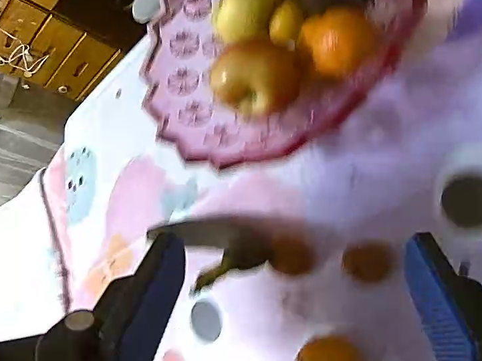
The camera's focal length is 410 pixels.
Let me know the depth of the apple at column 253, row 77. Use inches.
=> About 11.0 in.
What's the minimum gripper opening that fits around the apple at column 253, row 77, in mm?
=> About 62 mm.
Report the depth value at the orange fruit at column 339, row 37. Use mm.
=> About 260 mm.
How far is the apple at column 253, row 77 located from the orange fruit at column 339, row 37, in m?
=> About 0.065 m.
